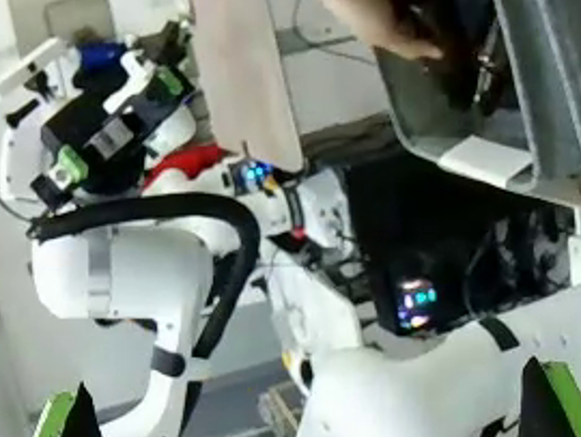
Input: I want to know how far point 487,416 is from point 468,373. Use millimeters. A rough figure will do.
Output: 54 mm
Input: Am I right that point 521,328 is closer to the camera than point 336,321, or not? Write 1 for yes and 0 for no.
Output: 1
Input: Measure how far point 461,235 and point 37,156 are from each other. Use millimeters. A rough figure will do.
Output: 1552 mm
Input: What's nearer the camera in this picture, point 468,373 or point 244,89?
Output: point 468,373
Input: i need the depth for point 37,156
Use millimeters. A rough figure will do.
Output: 680 mm
